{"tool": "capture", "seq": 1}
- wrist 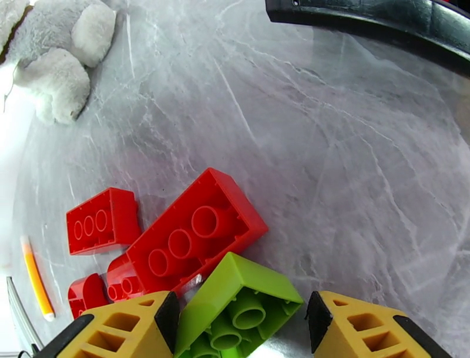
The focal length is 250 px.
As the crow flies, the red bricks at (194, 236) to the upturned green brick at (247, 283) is 34 mm.
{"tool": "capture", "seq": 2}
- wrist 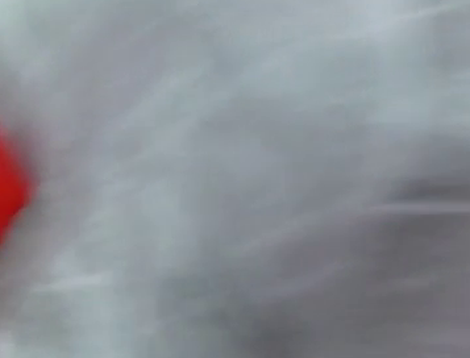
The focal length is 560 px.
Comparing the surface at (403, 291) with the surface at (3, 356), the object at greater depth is the surface at (3, 356).
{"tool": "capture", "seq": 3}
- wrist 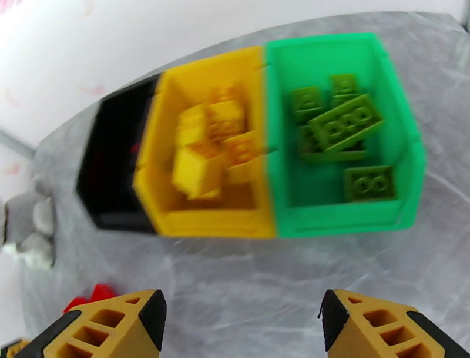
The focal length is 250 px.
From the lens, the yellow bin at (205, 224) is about 220 mm away.
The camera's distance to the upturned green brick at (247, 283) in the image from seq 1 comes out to 76 mm.
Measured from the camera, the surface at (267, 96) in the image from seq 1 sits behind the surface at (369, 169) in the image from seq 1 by 25 mm.
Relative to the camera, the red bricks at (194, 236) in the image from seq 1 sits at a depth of 100 mm.
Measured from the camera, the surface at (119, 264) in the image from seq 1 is 125 mm away.
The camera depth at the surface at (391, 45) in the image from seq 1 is 97 mm.
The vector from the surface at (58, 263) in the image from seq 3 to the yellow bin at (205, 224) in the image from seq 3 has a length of 360 mm.
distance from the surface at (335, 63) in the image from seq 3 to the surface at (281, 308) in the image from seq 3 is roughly 250 mm
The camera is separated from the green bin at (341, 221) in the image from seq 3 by 182 mm.
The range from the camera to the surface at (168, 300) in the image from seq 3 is 252 mm.
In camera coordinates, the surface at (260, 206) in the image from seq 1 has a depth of 114 mm.
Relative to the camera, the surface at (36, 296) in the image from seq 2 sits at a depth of 143 mm.
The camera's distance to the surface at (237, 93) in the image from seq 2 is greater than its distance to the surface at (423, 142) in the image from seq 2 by 20 mm.
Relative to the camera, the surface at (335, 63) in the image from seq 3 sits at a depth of 224 mm.
